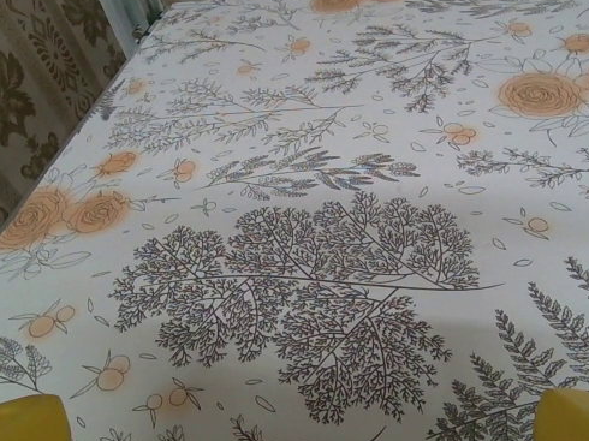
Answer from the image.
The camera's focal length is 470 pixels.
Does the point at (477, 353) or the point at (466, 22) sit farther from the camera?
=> the point at (466, 22)
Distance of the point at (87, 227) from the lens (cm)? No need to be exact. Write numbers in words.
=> twenty-four centimetres
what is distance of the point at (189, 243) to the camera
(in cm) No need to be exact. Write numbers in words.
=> twenty-two centimetres
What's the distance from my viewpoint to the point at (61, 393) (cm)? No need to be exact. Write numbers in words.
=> eighteen centimetres
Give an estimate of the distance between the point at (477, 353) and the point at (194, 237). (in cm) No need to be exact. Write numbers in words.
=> thirteen centimetres
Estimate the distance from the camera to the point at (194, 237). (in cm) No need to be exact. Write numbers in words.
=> twenty-two centimetres
